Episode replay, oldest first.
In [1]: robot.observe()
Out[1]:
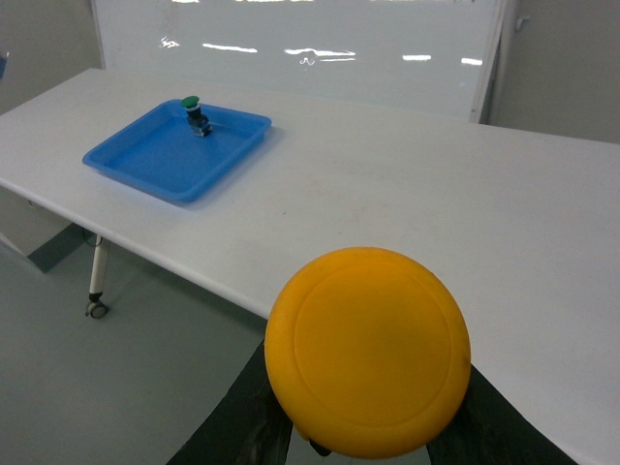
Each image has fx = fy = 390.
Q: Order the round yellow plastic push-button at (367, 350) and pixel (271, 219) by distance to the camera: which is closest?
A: round yellow plastic push-button at (367, 350)
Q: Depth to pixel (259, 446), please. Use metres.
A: 0.062
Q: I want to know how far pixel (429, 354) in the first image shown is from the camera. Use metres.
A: 0.071
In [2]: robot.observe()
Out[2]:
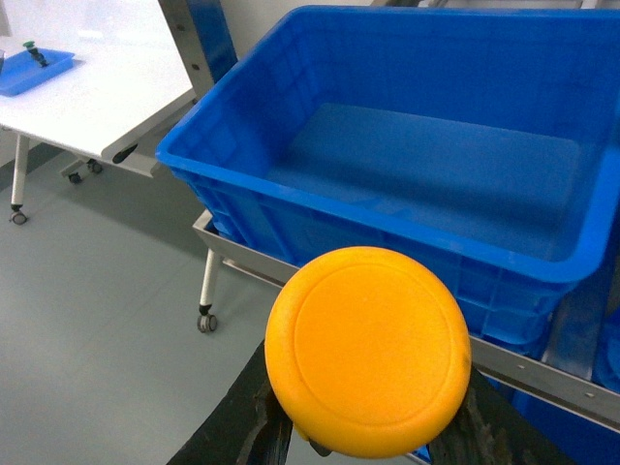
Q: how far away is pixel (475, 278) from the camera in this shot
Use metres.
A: 0.298
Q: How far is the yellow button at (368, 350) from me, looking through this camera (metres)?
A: 0.069
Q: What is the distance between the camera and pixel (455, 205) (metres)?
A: 0.486
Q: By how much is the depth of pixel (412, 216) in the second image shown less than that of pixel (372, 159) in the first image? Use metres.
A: 0.170
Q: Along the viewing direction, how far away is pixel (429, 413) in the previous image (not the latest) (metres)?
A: 0.067
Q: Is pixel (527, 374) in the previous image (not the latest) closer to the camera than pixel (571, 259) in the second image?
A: no
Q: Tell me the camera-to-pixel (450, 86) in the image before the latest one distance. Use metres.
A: 0.704
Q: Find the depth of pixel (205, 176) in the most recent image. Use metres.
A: 0.399
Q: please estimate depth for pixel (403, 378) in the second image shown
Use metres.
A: 0.067
